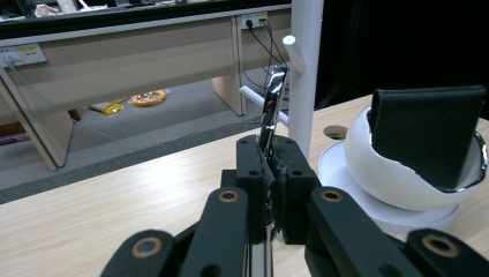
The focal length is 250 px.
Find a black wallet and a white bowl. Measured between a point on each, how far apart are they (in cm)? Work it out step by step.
Black wallet: pixel (423, 119), depth: about 24.7 cm
White bowl: pixel (388, 179), depth: about 24.5 cm
Gap in the image plane: about 7.0 cm
Depth gap = 24.7 - 24.5 = 0.2 cm
Total distance = sqrt(gap in the image plane^2 + depth gap^2) = sqrt(7.0^2 + 0.2^2) = 7.0 cm
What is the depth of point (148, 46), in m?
1.256
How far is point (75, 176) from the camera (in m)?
1.286
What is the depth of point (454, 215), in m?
0.278
